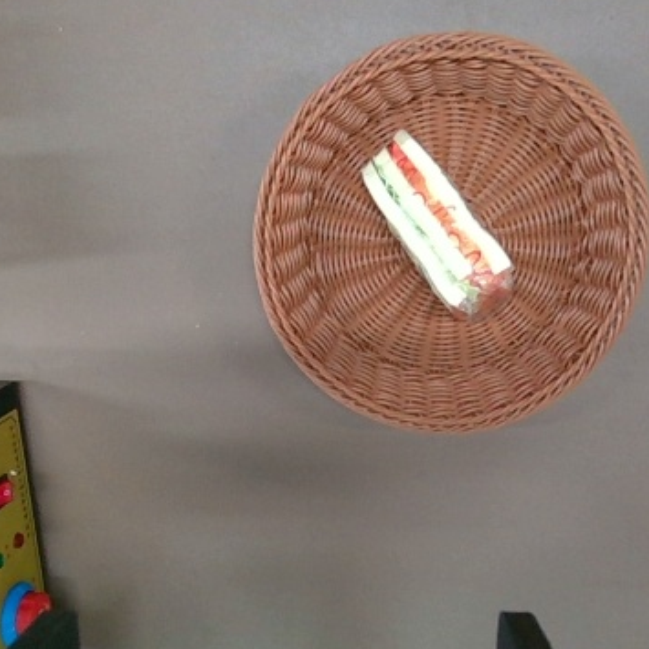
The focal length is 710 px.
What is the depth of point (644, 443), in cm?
61.7
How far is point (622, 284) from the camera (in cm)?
52.4
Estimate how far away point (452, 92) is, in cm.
52.9
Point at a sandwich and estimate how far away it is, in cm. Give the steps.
Position in the image: (439, 222)
Opposite edges: (404, 248), (463, 202)
Size in pixels = √((463 − 404)² + (248 − 202)²) = 75 px
Real size ≈ 5.0 cm
Distance from the camera = focal length × real size ÷ size in pixels = 710 × 5.0 ÷ 75 = 47.3 cm
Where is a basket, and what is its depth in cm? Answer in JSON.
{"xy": [324, 313], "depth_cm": 58.7}
